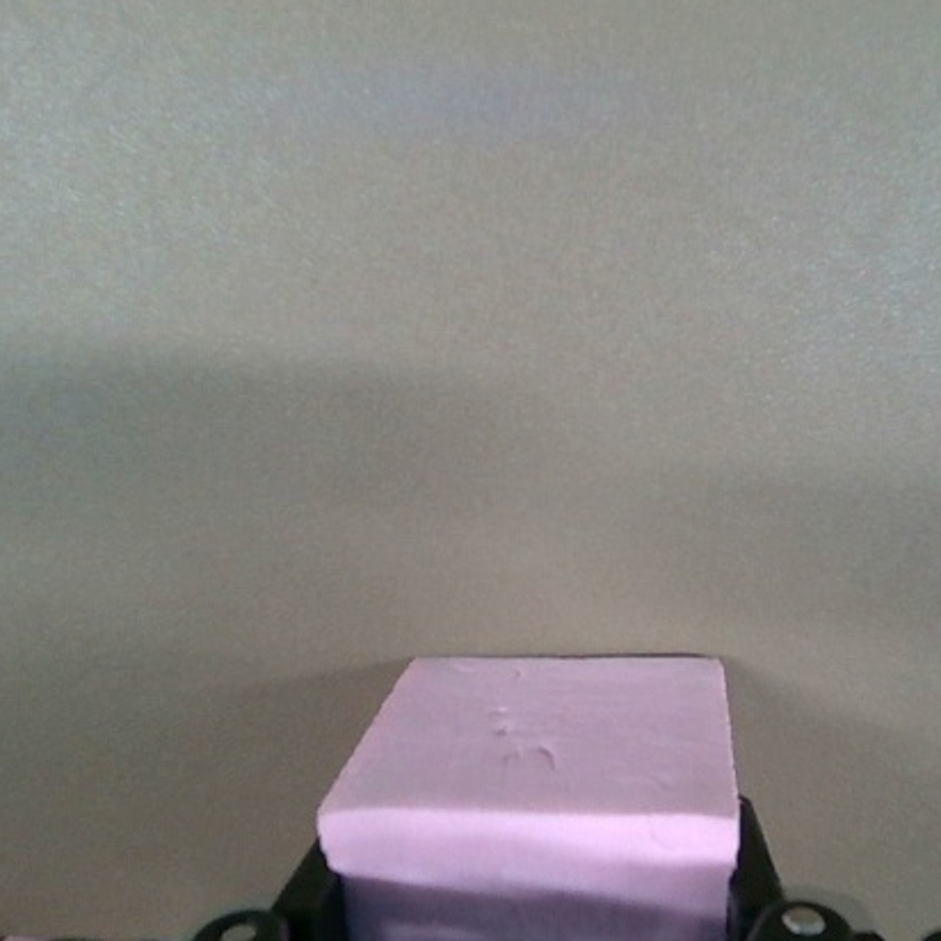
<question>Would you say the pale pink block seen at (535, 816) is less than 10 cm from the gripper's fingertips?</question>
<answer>Yes</answer>
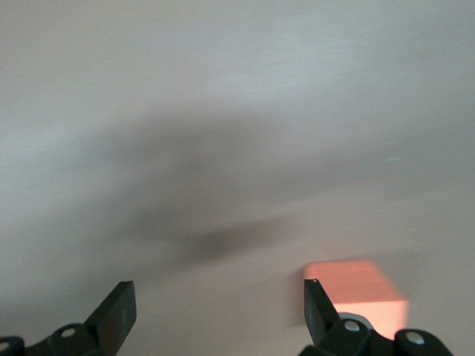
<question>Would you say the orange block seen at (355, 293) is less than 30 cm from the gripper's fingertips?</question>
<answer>Yes</answer>
